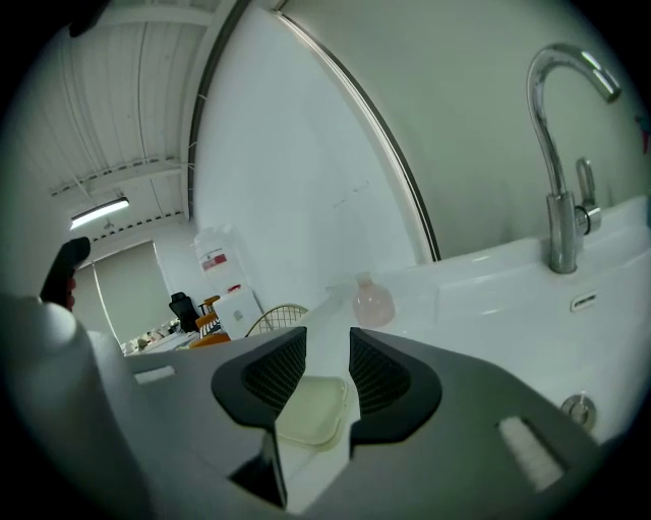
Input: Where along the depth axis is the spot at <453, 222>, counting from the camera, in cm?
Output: 33.8
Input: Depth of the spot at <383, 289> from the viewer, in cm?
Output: 27.2
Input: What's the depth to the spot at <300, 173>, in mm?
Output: 415
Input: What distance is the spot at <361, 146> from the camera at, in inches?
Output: 11.2
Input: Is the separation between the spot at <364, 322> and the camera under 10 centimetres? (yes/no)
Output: no
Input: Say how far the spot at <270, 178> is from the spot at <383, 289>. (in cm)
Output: 53.2
